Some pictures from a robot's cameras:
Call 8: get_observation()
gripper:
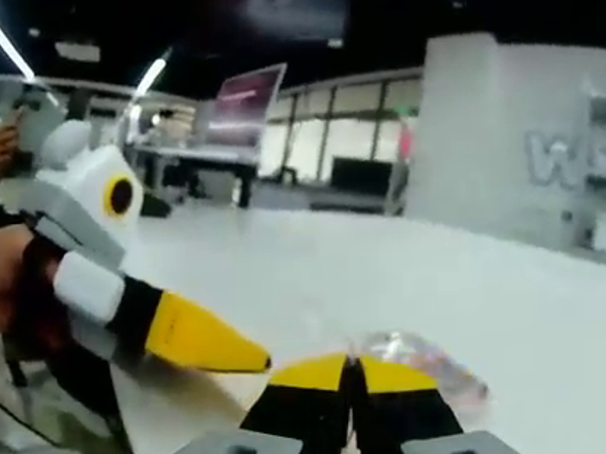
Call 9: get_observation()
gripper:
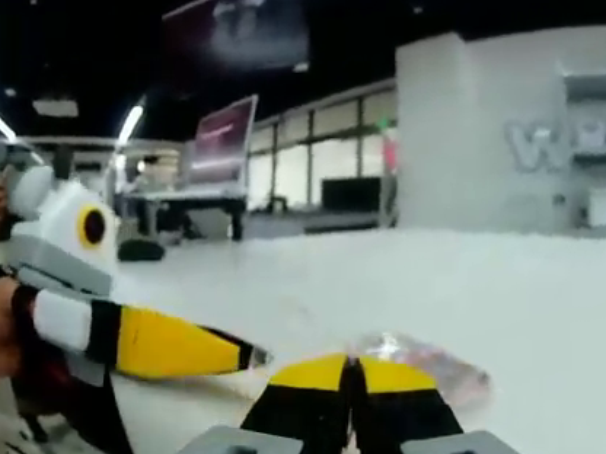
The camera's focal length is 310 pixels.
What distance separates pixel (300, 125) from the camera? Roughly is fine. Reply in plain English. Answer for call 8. Roughly 5.1 m.
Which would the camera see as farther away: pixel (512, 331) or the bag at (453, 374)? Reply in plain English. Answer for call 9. Pixel (512, 331) lies farther out.
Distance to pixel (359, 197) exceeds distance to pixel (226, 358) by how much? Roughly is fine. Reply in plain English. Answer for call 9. Around 3.7 m deeper.
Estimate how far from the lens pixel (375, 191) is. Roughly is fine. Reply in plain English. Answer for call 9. The camera is 3.6 m from pixel (375, 191).
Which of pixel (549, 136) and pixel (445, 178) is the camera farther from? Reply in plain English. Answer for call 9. Probably pixel (445, 178).
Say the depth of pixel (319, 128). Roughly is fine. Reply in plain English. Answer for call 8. I'd estimate 4.8 m.
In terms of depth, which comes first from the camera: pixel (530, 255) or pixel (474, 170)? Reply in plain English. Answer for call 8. Pixel (530, 255) is closest.
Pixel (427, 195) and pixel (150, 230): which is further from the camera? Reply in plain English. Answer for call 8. It's pixel (427, 195).
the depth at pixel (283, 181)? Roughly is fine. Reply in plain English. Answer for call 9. 5.3 m or so.
